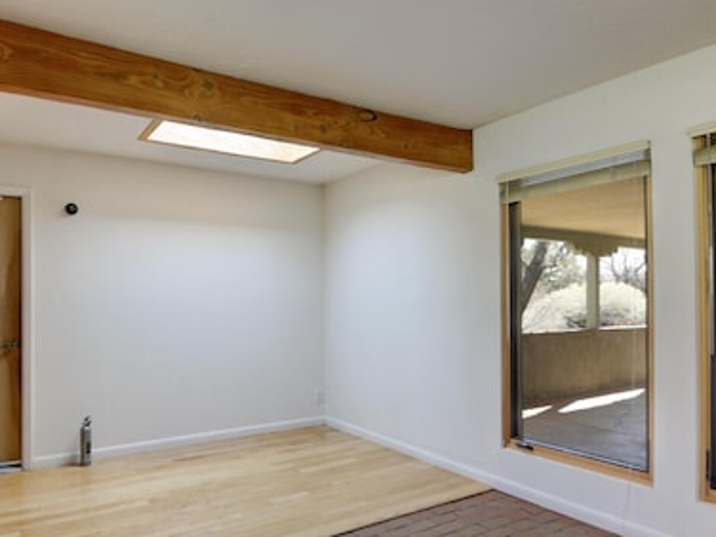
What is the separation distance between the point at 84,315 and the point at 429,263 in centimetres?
293

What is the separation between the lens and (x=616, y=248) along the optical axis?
3461mm

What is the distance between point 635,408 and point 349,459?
6.90ft

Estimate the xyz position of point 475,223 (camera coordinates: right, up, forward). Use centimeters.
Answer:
(83, 32, 403)

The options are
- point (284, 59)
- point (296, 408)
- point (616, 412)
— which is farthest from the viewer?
point (296, 408)

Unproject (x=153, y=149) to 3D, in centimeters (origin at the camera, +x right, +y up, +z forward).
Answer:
(-168, 97, 395)

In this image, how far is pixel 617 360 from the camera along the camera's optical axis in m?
3.40

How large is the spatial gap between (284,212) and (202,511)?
308cm

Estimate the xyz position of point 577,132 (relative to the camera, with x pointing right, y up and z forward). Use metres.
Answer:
(1.31, 0.83, 3.47)

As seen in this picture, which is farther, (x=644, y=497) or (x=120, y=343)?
(x=120, y=343)

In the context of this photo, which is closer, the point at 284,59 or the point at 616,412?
the point at 284,59

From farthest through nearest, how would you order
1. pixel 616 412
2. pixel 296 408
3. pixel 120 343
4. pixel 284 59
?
pixel 296 408, pixel 120 343, pixel 616 412, pixel 284 59

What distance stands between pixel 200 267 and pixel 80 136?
1.55 meters

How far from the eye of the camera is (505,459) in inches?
146

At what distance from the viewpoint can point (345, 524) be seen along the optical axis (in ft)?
9.83

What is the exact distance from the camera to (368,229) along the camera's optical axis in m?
5.01

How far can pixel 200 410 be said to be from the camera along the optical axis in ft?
14.8

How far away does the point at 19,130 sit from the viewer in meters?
3.36

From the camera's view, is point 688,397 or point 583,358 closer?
point 688,397

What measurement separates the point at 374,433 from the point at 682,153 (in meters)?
3.19

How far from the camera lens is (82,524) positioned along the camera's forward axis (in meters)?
2.71

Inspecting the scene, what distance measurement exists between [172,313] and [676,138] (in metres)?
3.78

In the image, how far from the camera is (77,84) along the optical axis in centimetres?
232
